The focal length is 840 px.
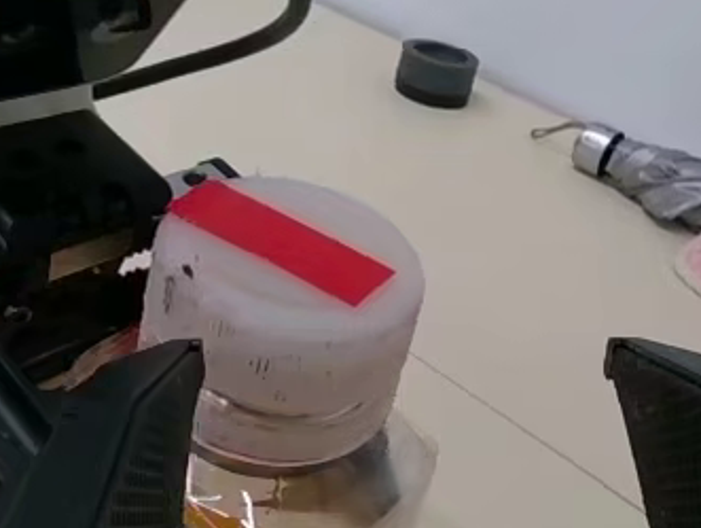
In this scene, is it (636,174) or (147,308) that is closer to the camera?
(147,308)

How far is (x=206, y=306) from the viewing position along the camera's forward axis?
0.125 m

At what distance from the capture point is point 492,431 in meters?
0.362

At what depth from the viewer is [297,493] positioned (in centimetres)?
13.6

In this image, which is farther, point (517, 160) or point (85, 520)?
point (517, 160)

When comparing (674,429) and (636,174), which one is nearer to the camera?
(674,429)

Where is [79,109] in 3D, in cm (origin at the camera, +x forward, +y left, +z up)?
(18.5, 6.0, 3.4)

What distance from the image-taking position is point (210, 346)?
0.126 m

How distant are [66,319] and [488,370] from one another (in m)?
0.264

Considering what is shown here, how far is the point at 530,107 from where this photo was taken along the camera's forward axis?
736 millimetres

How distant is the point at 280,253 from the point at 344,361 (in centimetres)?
2.2

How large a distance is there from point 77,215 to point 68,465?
3.94 inches

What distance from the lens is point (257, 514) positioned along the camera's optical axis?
133 mm

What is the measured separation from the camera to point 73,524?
6.3 cm

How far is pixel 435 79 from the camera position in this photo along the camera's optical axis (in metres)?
0.679

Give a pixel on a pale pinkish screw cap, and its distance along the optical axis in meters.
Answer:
(282, 295), 0.127 meters

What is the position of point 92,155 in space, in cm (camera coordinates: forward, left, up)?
(17.3, 5.4, 2.3)
